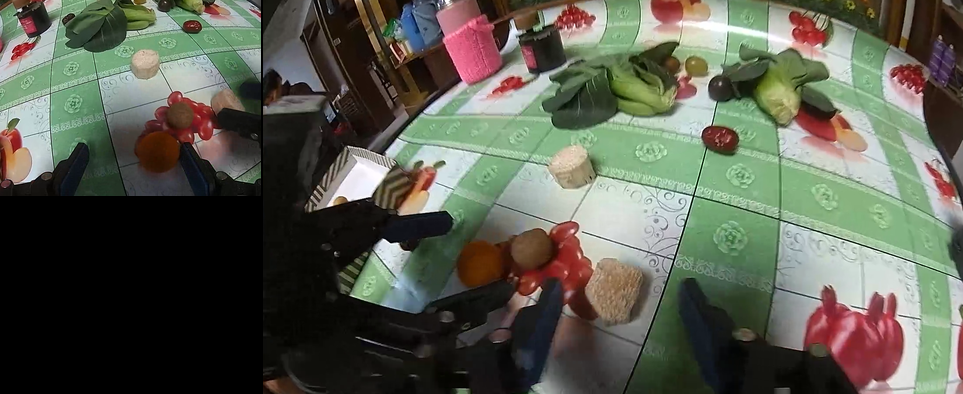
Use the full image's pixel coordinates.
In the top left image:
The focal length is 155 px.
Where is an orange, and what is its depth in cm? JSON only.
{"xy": [157, 152], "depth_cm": 9.9}
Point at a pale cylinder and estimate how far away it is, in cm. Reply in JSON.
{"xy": [145, 63], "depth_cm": 14.5}
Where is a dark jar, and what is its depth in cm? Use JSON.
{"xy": [34, 19], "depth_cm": 20.5}
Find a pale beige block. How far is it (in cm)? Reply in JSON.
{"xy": [225, 101], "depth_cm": 12.0}
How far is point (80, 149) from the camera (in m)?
0.102
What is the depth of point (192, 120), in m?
0.121
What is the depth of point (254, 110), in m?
0.133
